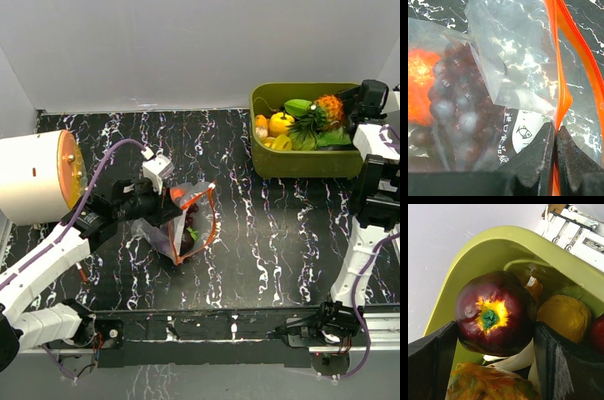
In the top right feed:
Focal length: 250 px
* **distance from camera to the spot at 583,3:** 37.7 centimeters
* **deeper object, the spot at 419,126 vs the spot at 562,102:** the spot at 419,126
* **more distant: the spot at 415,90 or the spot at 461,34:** the spot at 461,34
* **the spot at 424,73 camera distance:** 29.6 centimeters
